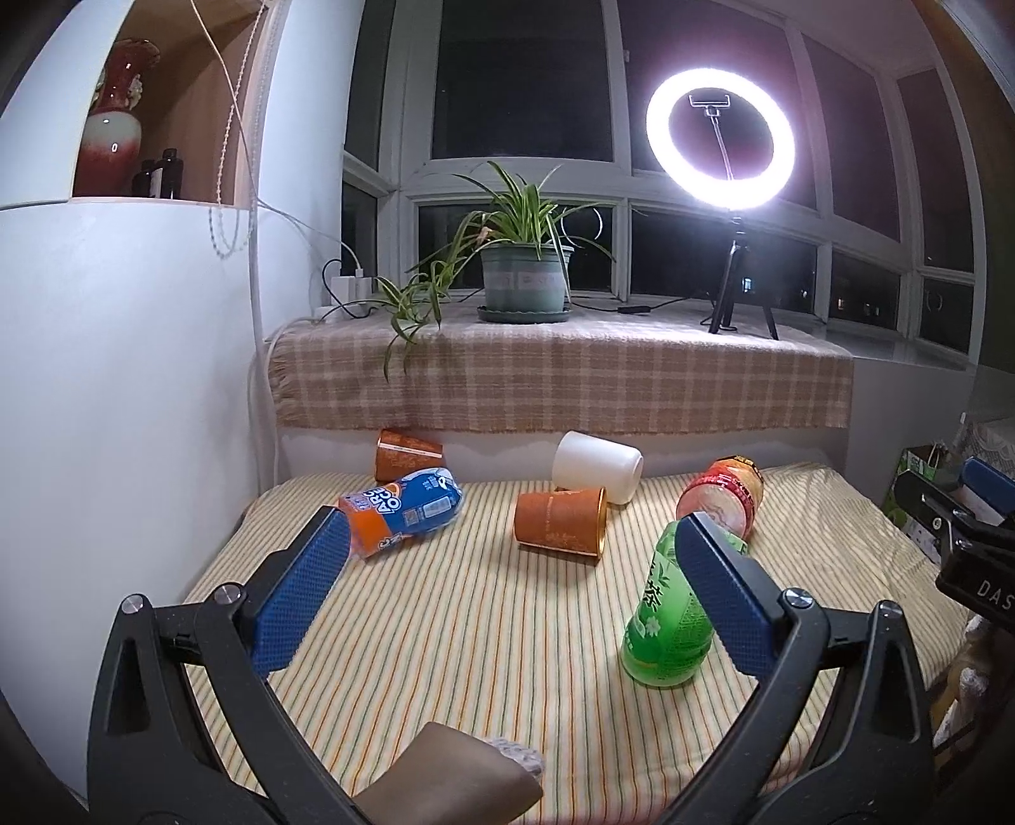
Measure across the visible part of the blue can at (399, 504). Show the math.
Physical size ~ 5.8 cm
Opposite edges: (392, 482), (411, 537)
Size in the image = sqrt((411 - 392)**2 + (537 - 482)**2) = 58 px
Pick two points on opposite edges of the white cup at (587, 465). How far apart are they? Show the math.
Physical size ~ 10.6 cm
Opposite edges: (554, 456), (639, 480)
Size in the image = sqrt((639 - 554)**2 + (480 - 456)**2) = 88 px
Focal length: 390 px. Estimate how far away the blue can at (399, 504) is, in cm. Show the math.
Depth = focal length * physical size / size in the image = 390 * 5.8 / 58 = 39.0 cm
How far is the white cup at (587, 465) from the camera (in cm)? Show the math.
Depth = focal length * physical size / size in the image = 390 * 10.6 / 88 = 47.0 cm
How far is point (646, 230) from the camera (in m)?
1.123
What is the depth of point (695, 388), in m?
0.488
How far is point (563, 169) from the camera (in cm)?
104.2
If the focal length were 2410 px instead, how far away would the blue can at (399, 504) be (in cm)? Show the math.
Depth = focal length * physical size / size in the image = 2410 * 5.8 / 58 = 241.0 cm
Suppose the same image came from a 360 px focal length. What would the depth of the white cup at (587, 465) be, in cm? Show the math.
Depth = focal length * physical size / size in the image = 360 * 10.6 / 88 = 43.4 cm
